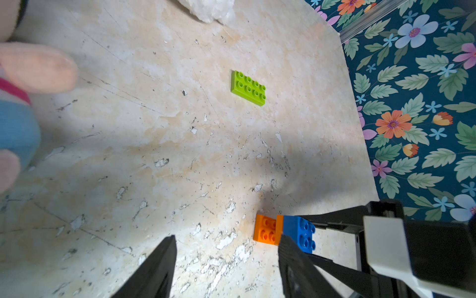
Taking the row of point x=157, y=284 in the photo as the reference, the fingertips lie above it.
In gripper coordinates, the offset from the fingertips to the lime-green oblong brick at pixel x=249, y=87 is 3.0 centimetres to the right, 5.2 centimetres up and 21.0 centimetres forward.
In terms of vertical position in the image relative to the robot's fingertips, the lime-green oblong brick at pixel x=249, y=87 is further up.
